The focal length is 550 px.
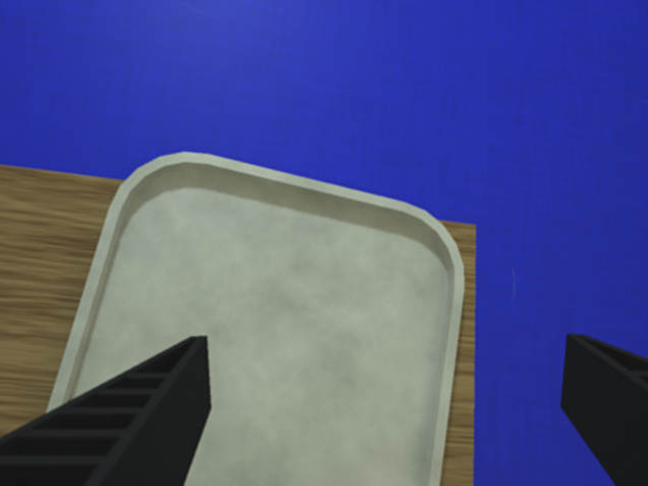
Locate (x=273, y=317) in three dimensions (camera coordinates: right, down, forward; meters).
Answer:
(-0.036, 0.053, 0.394)

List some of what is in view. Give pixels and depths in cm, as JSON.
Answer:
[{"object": "tray", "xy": [280, 320], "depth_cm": 39.5}]

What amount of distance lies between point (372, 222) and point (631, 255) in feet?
0.737

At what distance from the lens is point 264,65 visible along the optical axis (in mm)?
444

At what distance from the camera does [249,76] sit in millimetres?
440

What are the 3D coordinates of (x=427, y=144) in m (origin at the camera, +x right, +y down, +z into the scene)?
(0.085, -0.081, 0.453)

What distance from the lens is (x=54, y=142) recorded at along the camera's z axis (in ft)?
1.318

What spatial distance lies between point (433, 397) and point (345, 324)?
0.271ft

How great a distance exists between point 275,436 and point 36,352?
168 mm

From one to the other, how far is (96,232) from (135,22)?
0.561 ft

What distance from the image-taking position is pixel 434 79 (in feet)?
1.537

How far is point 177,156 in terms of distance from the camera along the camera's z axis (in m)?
0.396

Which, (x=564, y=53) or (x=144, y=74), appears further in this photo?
(x=564, y=53)

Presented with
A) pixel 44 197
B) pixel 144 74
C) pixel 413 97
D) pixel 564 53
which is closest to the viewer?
pixel 44 197

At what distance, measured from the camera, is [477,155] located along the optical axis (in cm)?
45.9

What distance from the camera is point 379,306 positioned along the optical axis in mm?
409

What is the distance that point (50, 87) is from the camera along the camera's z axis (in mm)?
410
